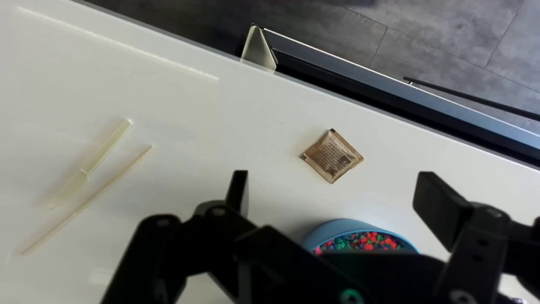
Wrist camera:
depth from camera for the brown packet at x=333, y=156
The camera is 37.0 cm from the brown packet at x=333, y=156.
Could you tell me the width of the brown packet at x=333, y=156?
Looks like 5.1 cm.
